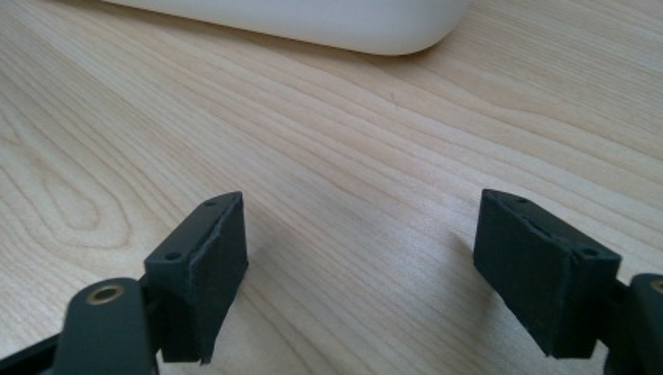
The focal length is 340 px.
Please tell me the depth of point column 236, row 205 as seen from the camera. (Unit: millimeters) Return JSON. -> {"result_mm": 86}
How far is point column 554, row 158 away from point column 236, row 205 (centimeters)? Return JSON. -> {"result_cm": 11.6}
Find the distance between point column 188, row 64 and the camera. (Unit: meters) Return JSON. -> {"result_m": 0.152}
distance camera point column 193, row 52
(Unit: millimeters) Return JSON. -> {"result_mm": 156}
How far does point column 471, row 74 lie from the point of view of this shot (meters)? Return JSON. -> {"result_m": 0.149}
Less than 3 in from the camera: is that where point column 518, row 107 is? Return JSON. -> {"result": false}
